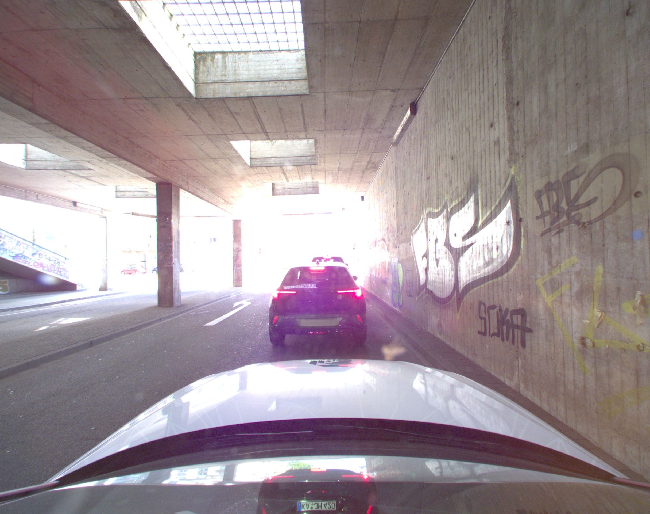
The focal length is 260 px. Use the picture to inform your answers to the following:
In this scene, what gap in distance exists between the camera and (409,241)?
20.8 ft

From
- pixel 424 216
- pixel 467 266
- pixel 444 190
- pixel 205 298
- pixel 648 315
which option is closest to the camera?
pixel 648 315

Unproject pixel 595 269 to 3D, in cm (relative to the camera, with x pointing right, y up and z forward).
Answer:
(207, -10, 196)

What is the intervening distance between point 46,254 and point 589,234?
2087 cm

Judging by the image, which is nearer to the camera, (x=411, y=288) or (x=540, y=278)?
(x=540, y=278)

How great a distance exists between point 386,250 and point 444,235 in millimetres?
4227

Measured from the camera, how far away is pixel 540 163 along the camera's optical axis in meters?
2.47

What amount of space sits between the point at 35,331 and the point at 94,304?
5199 mm

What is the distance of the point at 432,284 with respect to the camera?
16.2 feet

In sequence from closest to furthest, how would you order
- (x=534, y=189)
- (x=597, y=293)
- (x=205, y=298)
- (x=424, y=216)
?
(x=597, y=293) < (x=534, y=189) < (x=424, y=216) < (x=205, y=298)

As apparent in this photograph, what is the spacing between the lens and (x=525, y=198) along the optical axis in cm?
264

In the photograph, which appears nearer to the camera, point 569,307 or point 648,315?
point 648,315

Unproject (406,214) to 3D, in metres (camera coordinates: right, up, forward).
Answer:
(2.06, 1.05, 6.52)

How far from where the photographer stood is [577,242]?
2.10 metres

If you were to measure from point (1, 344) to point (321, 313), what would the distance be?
5868 millimetres

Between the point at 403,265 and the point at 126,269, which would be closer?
the point at 403,265

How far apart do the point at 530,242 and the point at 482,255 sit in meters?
0.78

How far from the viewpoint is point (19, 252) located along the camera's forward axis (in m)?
12.8

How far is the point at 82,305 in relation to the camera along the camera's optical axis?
10401mm

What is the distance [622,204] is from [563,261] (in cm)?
61

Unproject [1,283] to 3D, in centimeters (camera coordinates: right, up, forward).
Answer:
(-1676, -138, 1361)

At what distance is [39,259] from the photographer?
45.0 feet

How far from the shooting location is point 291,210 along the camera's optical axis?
1664cm
